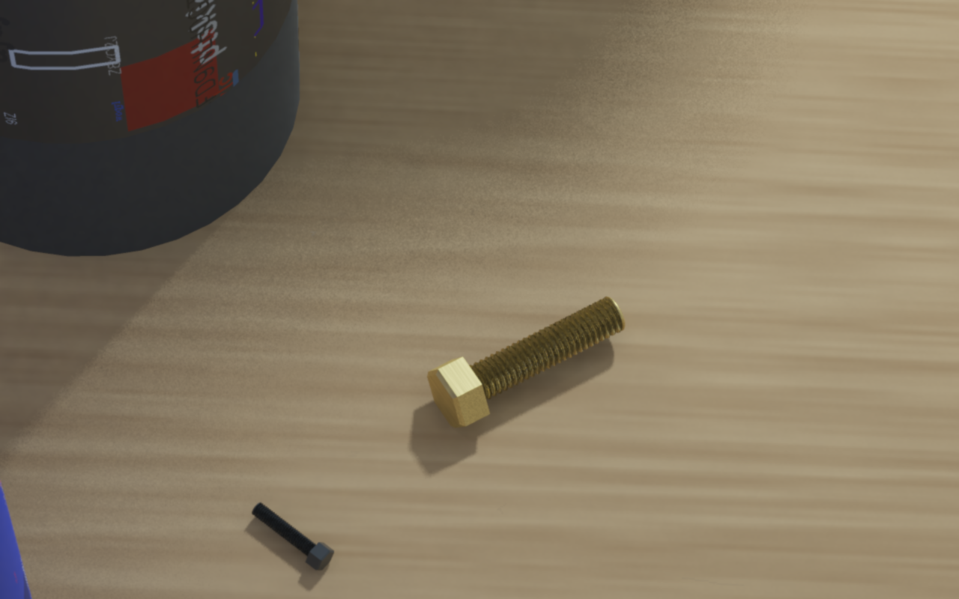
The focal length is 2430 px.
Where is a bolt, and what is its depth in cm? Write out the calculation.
Location: (519, 362)
Edges: (436, 404), (621, 311)
Size in pixels = sqrt((621 - 436)^2 + (404 - 311)^2) = 207 px
Actual size: about 4.2 cm
Depth = focal length * actual size / size in pixels = 2430 * 4.2 / 207 = 49.3 cm
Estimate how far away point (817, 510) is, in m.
0.477
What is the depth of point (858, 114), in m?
0.529
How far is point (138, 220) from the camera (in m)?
0.493
